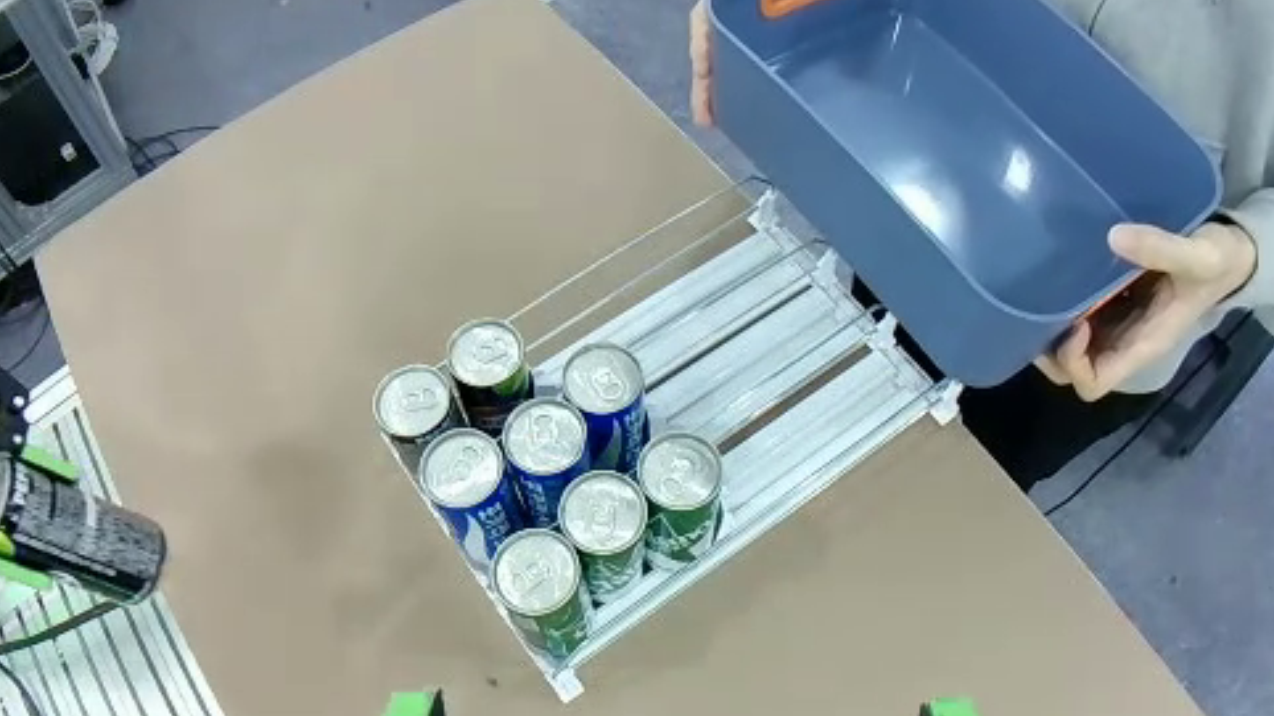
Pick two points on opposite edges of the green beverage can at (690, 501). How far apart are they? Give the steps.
Real size ≈ 4.2 cm
Opposite edges: (648, 501), (720, 501)
Size in pixels = 720 - 648 = 72 px
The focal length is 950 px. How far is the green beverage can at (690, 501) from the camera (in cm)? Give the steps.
Depth = focal length × real size / size in pixels = 950 × 4.2 / 72 = 55.4 cm
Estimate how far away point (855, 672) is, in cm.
65.9
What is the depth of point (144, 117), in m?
1.983
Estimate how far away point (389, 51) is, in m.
0.898
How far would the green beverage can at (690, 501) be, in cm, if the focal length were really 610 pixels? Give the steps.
Depth = focal length × real size / size in pixels = 610 × 4.2 / 72 = 35.6 cm
